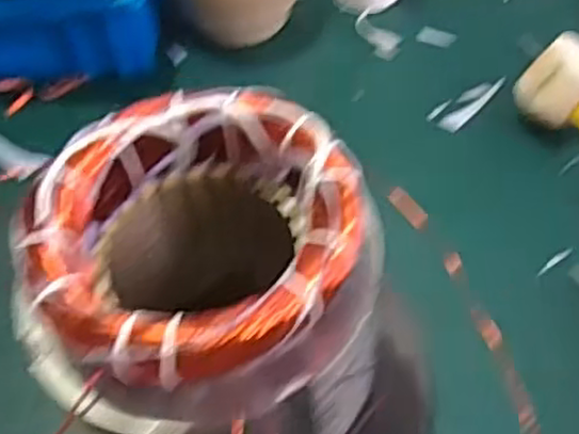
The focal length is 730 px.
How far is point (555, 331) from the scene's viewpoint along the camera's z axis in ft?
1.451

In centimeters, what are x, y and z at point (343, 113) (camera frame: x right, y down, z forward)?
(4.2, -8.0, 55.4)

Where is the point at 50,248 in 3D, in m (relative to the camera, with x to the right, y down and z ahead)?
(-0.093, 0.011, 0.302)

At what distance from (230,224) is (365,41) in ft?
0.886

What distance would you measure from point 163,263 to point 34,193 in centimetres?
8.4

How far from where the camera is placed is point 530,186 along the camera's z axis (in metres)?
0.505

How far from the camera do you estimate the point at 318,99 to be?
56.4 centimetres

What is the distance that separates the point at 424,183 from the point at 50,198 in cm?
28.0

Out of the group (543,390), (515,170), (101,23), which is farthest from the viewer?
(101,23)

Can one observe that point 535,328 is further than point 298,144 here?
Yes

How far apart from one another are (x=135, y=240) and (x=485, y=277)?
22.8 centimetres

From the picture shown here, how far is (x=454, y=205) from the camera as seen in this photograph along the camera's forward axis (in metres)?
0.502

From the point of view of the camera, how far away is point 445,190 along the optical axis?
0.509 meters

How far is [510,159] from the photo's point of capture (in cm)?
52.0

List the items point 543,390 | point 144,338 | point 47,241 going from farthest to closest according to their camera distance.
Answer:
point 543,390
point 47,241
point 144,338

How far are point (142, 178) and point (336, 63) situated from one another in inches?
11.35

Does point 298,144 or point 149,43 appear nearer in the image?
point 298,144

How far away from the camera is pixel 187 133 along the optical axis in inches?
13.12

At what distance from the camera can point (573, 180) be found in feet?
1.643

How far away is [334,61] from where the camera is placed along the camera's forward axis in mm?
593

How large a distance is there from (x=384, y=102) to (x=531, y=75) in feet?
0.381

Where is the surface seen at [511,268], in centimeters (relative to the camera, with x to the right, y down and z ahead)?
(14.4, 3.3, 46.6)

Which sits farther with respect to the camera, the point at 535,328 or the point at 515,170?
the point at 515,170
